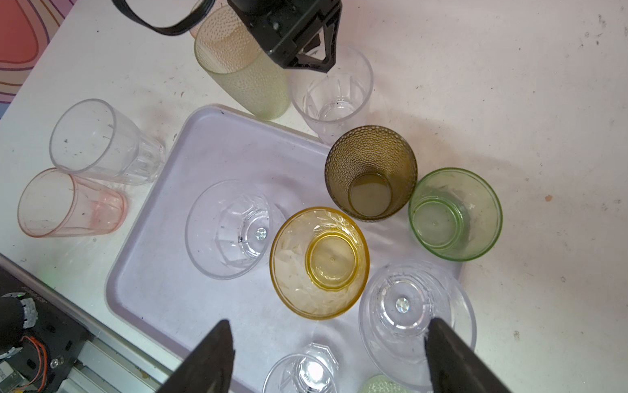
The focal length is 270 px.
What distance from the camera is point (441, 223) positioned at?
0.29 metres

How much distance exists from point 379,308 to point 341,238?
0.338 ft

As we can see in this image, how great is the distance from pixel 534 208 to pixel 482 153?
74 millimetres

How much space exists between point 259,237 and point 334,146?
0.16 m

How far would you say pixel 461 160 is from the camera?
1.010ft

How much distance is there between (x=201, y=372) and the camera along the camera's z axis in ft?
0.25

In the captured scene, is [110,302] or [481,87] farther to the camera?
[110,302]

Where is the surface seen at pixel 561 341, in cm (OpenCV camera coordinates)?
(23.6, 12.8, 25.9)

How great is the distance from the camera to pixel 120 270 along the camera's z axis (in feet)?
1.19

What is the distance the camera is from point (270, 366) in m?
0.31

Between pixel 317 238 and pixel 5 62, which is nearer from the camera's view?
pixel 317 238

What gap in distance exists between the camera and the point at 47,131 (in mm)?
443

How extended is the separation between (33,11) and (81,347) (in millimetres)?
553

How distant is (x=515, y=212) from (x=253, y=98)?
12.20 inches

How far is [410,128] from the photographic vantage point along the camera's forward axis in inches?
12.87

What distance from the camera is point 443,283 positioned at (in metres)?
0.21

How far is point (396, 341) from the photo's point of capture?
21.9cm

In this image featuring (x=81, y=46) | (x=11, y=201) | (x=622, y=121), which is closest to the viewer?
(x=622, y=121)

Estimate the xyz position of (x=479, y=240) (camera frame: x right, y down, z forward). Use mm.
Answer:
(146, 36, 237)

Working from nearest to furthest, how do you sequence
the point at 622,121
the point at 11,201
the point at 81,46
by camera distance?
the point at 622,121
the point at 11,201
the point at 81,46

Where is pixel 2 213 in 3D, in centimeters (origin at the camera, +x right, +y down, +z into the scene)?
(-46.1, 2.1, 42.7)

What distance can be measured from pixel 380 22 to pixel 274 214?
0.939ft

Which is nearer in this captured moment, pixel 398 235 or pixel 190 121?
pixel 398 235
